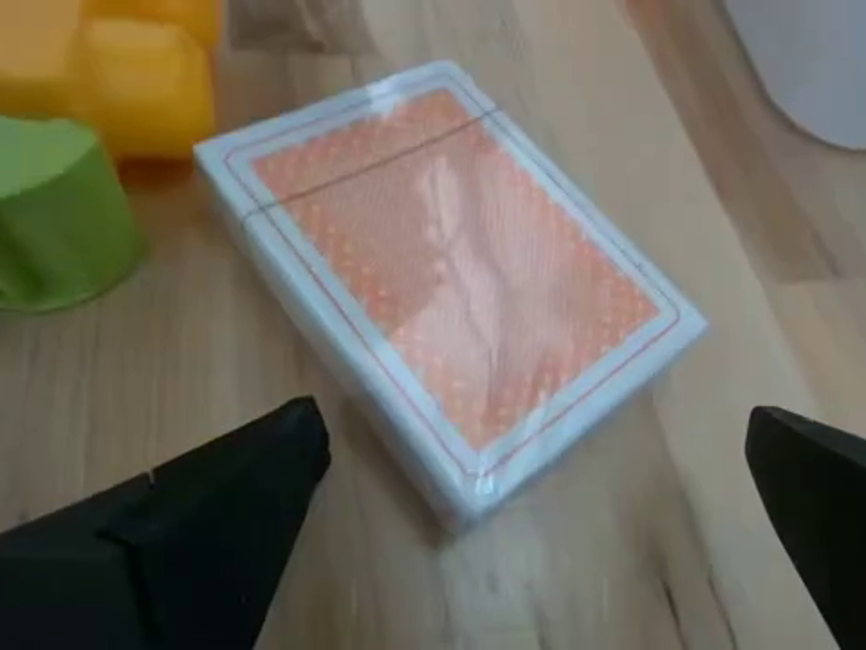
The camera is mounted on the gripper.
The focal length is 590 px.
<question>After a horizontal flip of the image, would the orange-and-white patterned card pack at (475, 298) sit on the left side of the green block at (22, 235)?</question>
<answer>yes</answer>
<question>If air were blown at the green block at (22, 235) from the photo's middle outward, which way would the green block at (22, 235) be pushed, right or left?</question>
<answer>left</answer>
